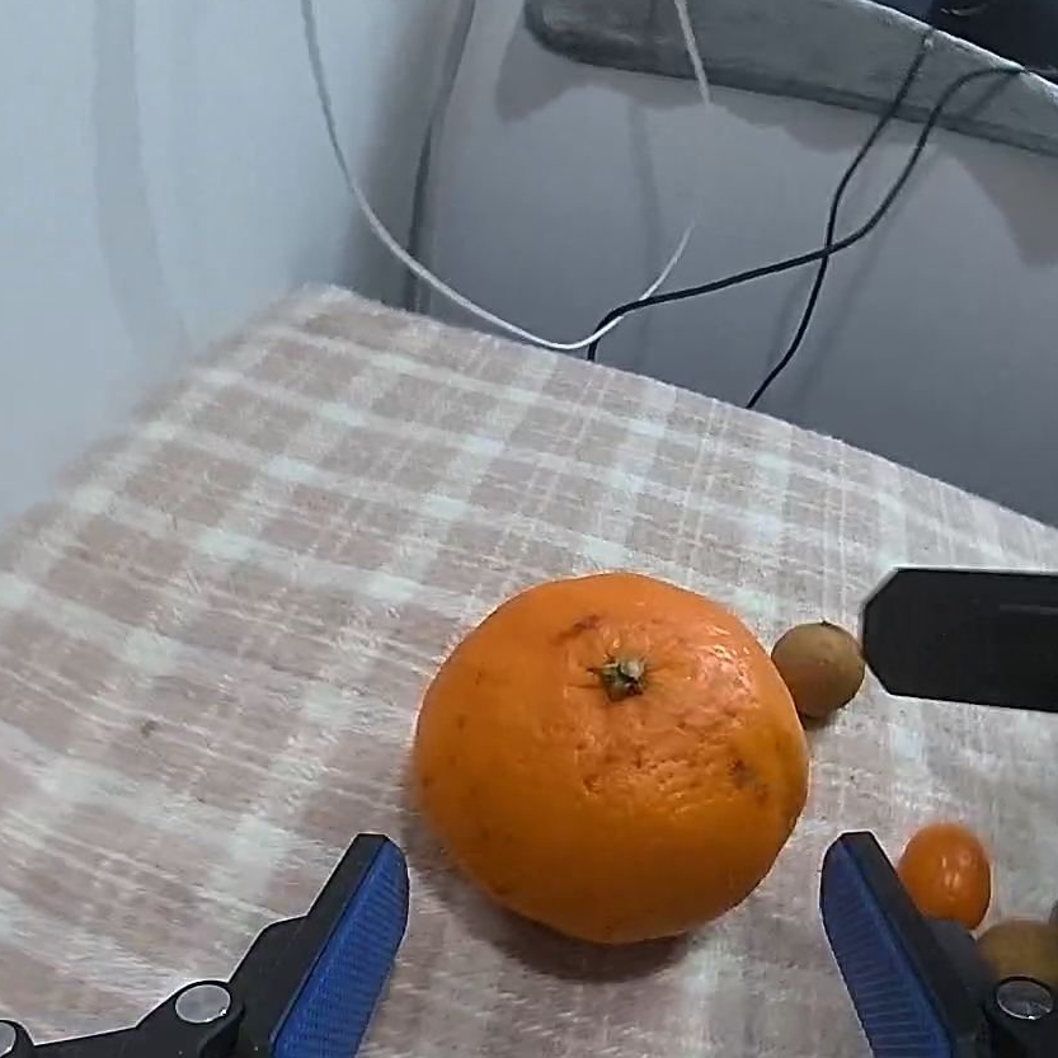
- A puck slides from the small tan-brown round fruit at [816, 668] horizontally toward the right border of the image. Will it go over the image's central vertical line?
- No.
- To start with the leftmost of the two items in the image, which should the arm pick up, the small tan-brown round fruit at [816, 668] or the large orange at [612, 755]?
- The large orange.
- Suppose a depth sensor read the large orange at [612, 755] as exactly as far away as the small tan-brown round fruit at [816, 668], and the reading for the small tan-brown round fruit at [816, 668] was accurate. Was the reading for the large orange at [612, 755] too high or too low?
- Too high.
